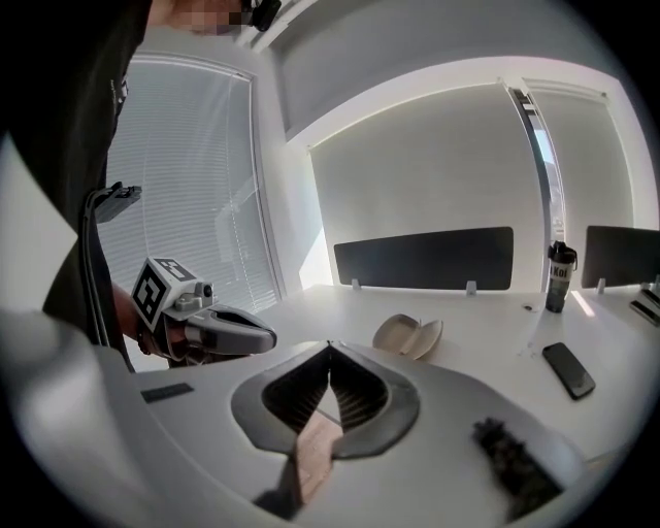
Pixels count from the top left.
farther target (the spot at (222,203), the spot at (252,182)) ... spot at (252,182)
the spot at (402,257) distance from viewpoint (cm) ... 64.4
distance from camera to the spot at (308,283) (cm) ... 107.0
the spot at (279,323)–the spot at (416,240) distance (cm) ... 66.4
the spot at (279,323) depth (from camera) (cm) ... 61.6
